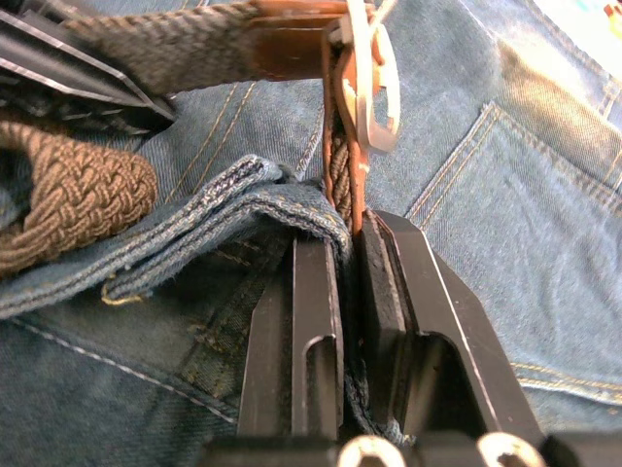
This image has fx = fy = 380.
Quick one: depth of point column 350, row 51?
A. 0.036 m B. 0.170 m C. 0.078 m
C.

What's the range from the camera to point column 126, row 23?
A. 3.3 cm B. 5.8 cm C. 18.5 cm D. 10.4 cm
D.

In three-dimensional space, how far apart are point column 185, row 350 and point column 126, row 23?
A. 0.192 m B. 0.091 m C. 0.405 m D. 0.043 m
B.

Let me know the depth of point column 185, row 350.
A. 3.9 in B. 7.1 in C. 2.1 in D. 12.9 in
A.

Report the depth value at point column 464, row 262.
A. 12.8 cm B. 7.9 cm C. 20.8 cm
A.

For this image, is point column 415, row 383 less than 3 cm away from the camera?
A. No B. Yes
A.

